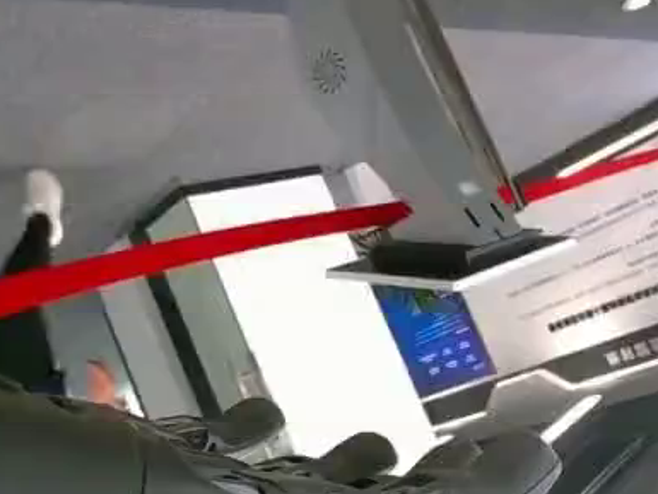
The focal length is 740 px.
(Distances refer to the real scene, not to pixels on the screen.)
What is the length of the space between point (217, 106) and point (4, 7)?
1.12m

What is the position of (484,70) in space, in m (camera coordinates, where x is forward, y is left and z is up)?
(3.672, -0.781, 0.880)

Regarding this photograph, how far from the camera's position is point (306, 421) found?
11.074 feet

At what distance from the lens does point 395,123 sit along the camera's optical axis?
1.49 m

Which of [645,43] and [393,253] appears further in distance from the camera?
[645,43]

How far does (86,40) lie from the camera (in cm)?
207.3

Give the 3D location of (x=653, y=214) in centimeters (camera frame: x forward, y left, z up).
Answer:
(619.1, -279.8, 28.0)

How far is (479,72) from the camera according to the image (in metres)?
3.68

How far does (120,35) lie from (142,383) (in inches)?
92.64

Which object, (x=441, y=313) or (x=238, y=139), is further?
(x=441, y=313)

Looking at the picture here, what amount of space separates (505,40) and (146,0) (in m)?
1.90

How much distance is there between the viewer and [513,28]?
3337 millimetres

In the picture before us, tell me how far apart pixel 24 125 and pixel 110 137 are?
38.6cm

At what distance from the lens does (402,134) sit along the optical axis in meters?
1.48

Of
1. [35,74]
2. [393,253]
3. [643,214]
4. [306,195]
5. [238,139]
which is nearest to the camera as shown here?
[393,253]

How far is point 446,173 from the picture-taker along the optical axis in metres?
1.49

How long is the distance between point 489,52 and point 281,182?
4.218 ft

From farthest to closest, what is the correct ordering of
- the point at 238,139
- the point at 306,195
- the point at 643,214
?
the point at 643,214
the point at 306,195
the point at 238,139

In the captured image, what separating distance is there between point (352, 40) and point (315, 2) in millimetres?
132

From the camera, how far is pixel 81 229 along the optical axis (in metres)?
3.55

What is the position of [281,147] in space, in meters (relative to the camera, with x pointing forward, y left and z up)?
(3.631, 0.226, 0.480)

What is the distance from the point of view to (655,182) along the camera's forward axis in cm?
619.5

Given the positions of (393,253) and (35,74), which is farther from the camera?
(35,74)
